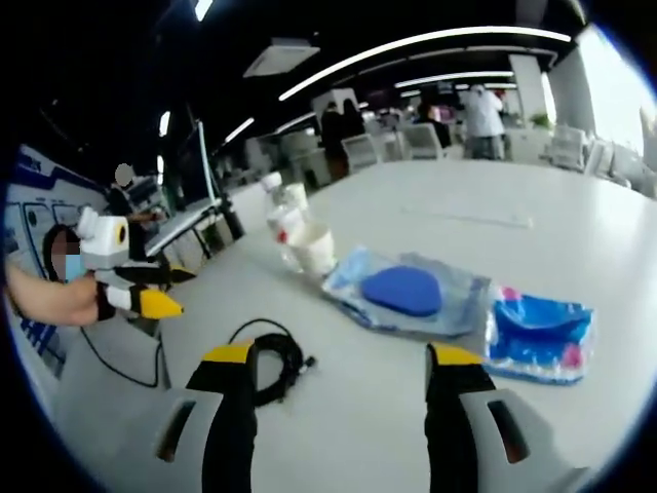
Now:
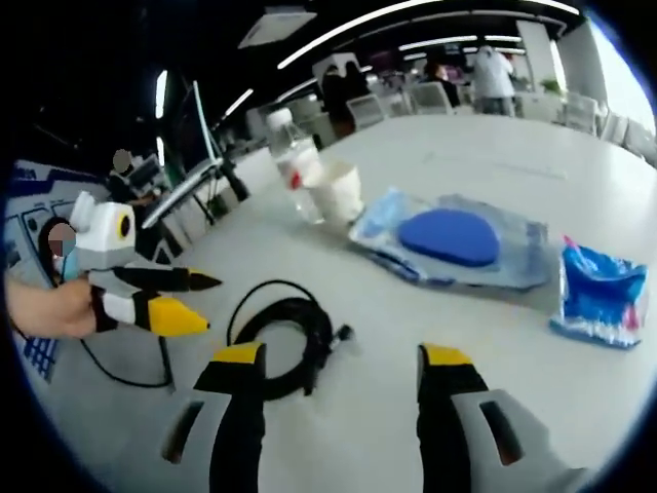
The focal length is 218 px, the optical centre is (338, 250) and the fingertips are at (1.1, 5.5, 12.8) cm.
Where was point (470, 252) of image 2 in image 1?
[416, 304]
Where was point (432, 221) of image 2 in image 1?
[391, 277]
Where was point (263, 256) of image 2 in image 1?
[252, 297]
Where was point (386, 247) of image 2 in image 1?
[349, 298]
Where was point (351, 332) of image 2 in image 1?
[315, 362]
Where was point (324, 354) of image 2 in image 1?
[294, 375]
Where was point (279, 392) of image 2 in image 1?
[261, 401]
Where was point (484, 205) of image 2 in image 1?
[437, 263]
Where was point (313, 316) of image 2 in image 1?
[289, 348]
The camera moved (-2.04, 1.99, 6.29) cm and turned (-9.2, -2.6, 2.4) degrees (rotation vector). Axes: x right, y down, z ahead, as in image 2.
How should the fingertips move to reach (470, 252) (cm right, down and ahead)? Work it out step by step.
Match in image 1: (416, 304)
Lens distortion: too large to triangulate
Depth by eye ≈ 17.6 cm
Right of the camera ≈ 12.3 cm
Down from the camera ≈ 0.2 cm
Offset = (right, down, depth) - fingertips = (12.3, 0.2, 17.6) - (1.1, 5.5, 12.8) = (11.2, -5.3, 4.8) cm
Between the fingers? no
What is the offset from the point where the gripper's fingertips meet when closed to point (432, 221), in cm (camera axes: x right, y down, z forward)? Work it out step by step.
Match in image 1: (391, 277)
Lens distortion: too large to triangulate
Depth by eye ≈ 22.4 cm
Right of the camera ≈ 10.4 cm
Down from the camera ≈ -3.2 cm
Offset = (right, down, depth) - fingertips = (10.4, -3.2, 22.4) - (1.1, 5.5, 12.8) = (9.3, -8.7, 9.6) cm
Between the fingers? no
